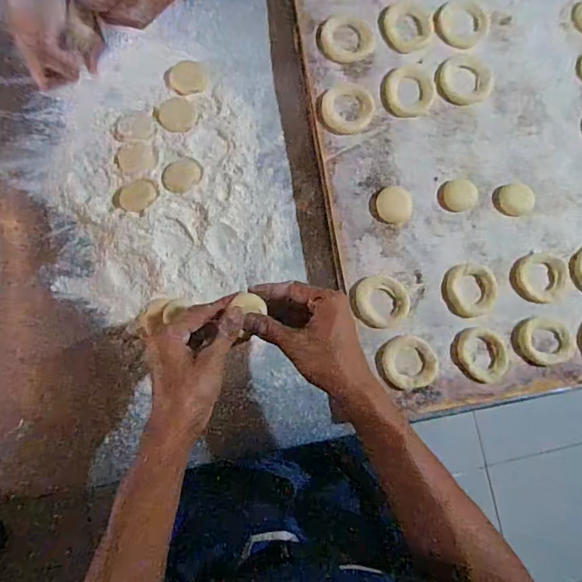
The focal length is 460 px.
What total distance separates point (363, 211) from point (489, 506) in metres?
1.275

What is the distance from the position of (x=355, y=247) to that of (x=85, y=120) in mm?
362

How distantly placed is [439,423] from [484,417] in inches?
5.34

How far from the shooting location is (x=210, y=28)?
23.69 inches

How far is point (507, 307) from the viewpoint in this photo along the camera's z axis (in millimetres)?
535

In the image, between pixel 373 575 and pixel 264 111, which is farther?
pixel 264 111

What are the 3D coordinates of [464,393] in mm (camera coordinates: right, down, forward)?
(192, 114, 514)

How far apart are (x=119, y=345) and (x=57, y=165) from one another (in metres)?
0.227

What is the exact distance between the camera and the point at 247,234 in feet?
1.843

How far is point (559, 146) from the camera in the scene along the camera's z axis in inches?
22.44

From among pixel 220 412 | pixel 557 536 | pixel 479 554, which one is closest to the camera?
pixel 479 554

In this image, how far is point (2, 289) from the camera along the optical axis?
532mm

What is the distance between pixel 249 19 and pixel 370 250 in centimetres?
35.2

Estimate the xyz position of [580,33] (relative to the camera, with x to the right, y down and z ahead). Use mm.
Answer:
(377, -335, 603)

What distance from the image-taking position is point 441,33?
1.911 feet

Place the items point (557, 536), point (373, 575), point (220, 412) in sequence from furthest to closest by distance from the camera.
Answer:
point (557, 536)
point (220, 412)
point (373, 575)

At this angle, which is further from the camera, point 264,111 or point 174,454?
point 264,111

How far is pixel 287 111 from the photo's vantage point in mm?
594

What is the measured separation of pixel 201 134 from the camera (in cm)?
56.9

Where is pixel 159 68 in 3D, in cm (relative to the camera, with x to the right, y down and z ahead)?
(-16.6, -28.0, 58.2)

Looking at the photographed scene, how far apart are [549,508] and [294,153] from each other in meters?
1.410

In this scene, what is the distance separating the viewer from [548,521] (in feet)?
4.637

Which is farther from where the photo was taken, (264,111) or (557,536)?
(557,536)
